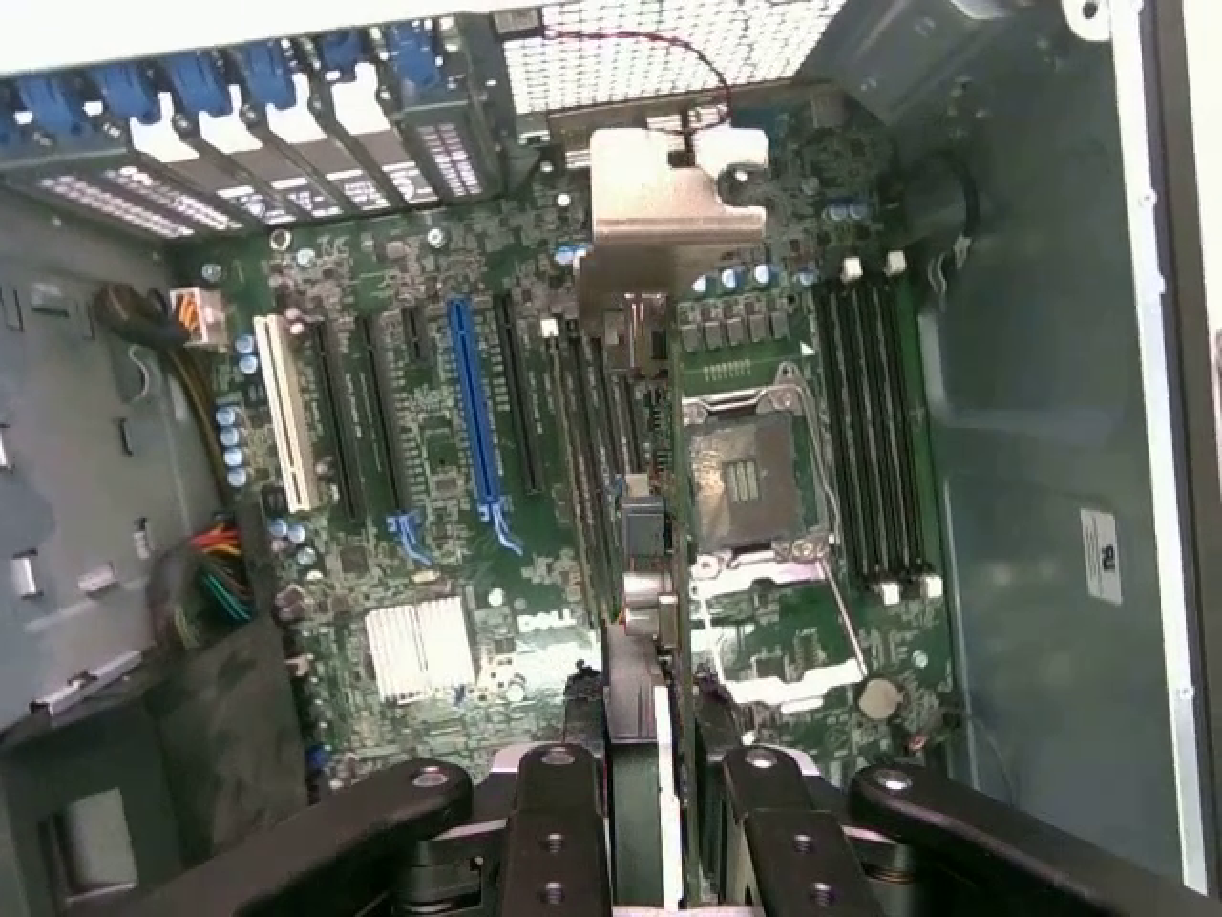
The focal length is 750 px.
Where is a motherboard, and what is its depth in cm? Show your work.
Location: (451, 467)
Endpoints: (267, 560), (923, 414)
Apparent span = sqrt((923 - 267)^2 + (560 - 414)^2) = 672 px
Real span ≈ 30.9 cm
Depth = focal length * real span / apparent span = 750 * 30.9 / 672 = 34.5 cm
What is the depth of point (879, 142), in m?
0.340
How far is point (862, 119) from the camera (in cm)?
33.5
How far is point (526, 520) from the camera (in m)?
0.345
